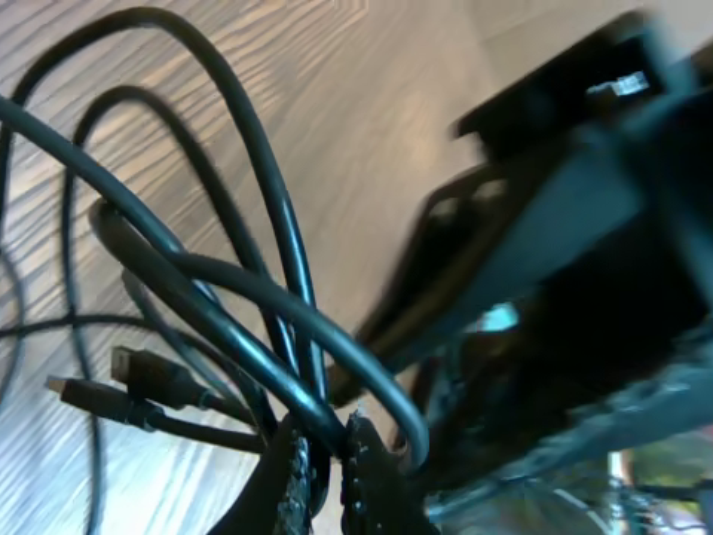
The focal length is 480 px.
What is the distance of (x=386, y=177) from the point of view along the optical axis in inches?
19.98

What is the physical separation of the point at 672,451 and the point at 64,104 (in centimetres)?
171.3

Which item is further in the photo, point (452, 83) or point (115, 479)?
point (452, 83)

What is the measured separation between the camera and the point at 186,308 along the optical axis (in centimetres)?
7.8

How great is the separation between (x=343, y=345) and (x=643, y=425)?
0.07 m

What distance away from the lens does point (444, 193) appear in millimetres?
145

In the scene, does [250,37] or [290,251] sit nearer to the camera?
[290,251]

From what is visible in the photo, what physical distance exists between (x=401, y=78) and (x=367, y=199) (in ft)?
0.60

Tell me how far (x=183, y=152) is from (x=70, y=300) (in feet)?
0.38

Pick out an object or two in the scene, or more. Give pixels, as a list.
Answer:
- cables [216,283]
- loose plug [134,364]

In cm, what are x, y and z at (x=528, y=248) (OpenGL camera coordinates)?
(3.5, 0.4, -10.2)

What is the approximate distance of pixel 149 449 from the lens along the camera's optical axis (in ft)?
0.86

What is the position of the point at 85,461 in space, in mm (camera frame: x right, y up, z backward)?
(-135, -97, -234)

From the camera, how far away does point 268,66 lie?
0.38 metres

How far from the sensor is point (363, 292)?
0.45m

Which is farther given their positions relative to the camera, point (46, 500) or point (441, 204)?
point (46, 500)

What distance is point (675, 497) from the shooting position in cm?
140.8

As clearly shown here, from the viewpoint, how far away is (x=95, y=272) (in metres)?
0.25
